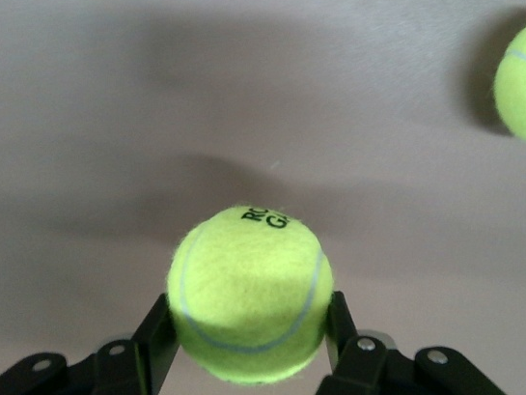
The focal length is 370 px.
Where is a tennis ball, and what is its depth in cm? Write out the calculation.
Pixel: (251, 284)
Opposite edges: (230, 382), (265, 208)
Size in the image = √((265 − 230)² + (382 − 208)²) = 177 px
Physical size ≈ 6.0 cm
Depth = focal length × physical size / size in the image = 370 × 6.0 / 177 = 12.5 cm
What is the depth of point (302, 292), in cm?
12.1
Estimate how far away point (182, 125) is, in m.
0.216
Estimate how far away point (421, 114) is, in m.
0.207
